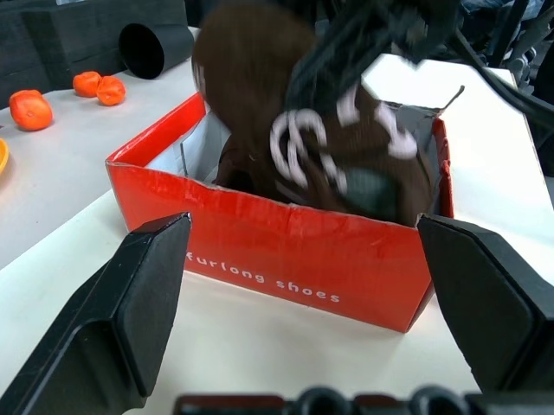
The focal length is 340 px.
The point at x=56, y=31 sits 42.6 cm from the camera.
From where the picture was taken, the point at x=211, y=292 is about 22.0 cm away.
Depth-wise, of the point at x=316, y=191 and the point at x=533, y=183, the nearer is the point at x=316, y=191.
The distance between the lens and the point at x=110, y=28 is 47.8 cm.
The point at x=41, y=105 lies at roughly 38.2 cm from the camera.
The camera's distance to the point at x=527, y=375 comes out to 6.3 cm.
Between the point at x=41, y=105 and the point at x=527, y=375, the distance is 47.1 cm.
